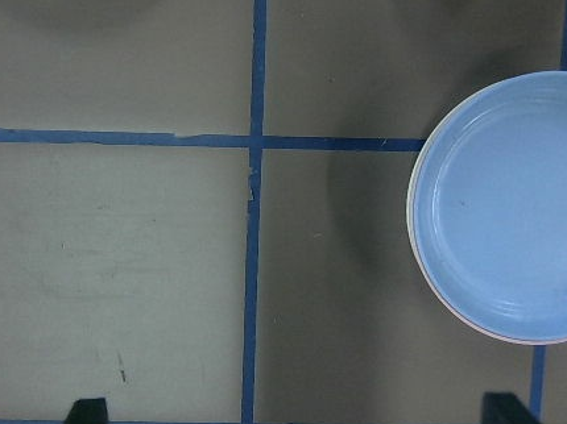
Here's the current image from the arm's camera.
How far does the camera sit from pixel 318,187? Answer in a sentence.
The estimated depth of pixel 318,187 from the camera is 19.5 in.
what is distance of pixel 78,267 to the camera
Answer in a sentence.
Seen from the camera, pixel 78,267 lies at a depth of 19.2 in.
Pixel 451,287 is how far from pixel 214,44? Answer in a sentence.
The straight-line distance between pixel 214,44 and pixel 451,287 is 10.5 in.
how far away is pixel 214,44 from the camera in this shot
Answer in a sentence.
Relative to the camera, pixel 214,44 sits at a depth of 18.5 in.
Depth estimate for pixel 387,26, please. Answer in a sentence.
Looking through the camera, pixel 387,26 is about 18.8 in away.
How far from the camera would you say pixel 16,403 is? Answer in a sentence.
Pixel 16,403 has a depth from the camera of 19.8 in.
